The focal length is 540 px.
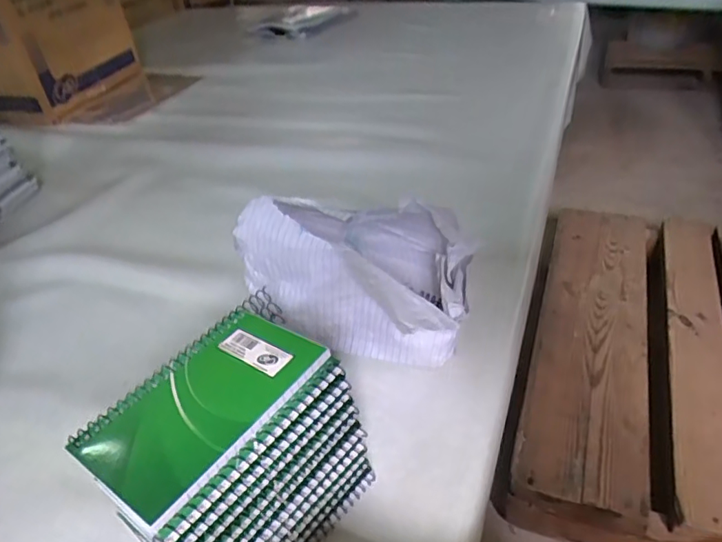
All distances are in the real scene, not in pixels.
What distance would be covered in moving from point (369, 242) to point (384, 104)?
0.490 m

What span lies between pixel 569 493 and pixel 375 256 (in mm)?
742

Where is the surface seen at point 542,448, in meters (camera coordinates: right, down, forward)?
(0.366, 0.358, 1.082)

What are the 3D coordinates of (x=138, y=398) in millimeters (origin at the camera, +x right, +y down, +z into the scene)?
(-129, 74, 311)

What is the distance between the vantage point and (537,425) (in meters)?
1.121

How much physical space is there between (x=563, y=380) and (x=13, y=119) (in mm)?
1242

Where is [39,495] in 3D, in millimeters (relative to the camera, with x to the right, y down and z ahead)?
(-237, 165, 395)

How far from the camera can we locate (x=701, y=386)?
1148 mm

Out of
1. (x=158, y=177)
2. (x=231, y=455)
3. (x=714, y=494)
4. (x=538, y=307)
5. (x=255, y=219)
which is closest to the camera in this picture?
(x=231, y=455)

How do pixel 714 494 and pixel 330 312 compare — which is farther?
pixel 714 494

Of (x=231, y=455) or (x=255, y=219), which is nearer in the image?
(x=231, y=455)

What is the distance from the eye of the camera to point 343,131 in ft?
2.936

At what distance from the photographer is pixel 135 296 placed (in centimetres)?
57.0

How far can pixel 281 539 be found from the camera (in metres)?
0.315

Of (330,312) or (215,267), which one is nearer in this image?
(330,312)

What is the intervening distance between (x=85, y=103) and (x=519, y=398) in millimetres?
1096

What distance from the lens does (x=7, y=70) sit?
3.110 feet

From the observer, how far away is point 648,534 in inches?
38.03

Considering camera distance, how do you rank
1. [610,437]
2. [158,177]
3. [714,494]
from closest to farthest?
[158,177]
[714,494]
[610,437]

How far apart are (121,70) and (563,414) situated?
1.202m

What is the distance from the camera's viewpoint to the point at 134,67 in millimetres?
1196

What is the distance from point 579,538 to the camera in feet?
3.484

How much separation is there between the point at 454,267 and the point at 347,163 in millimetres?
421
